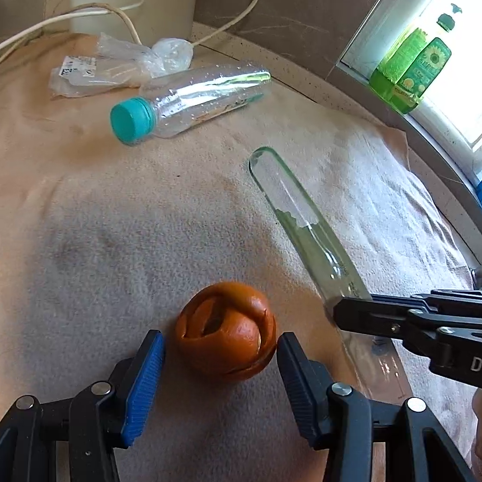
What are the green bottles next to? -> The window
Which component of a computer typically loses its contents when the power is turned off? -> Random-access memory (RAM)
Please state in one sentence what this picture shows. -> Black gripper jaws are positioned around a round orange-brown object on a cloth-covered surface, with a clear tube and a plastic bottle nearby.
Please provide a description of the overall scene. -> A beige cloth covers a surface on which a round orange-brown object, a clear tube, a plastic bottle with a teal cap and some crumpled clear plastic are placed. Black gripper jaws extend into the lower part of the view, and another black gripper is at the right by the tube. Green bottles stand by a bright window in the background.
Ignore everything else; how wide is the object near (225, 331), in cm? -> 4.4 centimeters
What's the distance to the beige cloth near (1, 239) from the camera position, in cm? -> 11.8 centimeters
